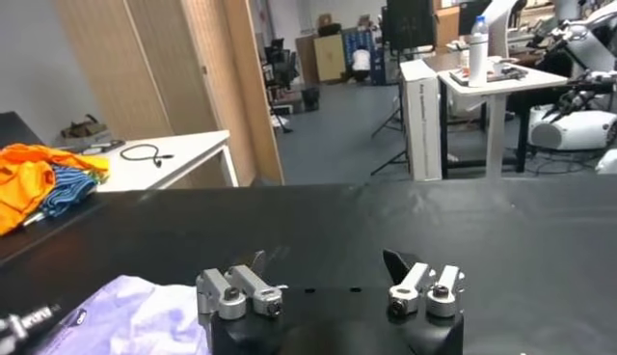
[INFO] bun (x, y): Bun not visible.
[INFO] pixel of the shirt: (136, 314)
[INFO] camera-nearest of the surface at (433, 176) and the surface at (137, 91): The surface at (433, 176).
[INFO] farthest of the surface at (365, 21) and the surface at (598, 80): The surface at (365, 21).
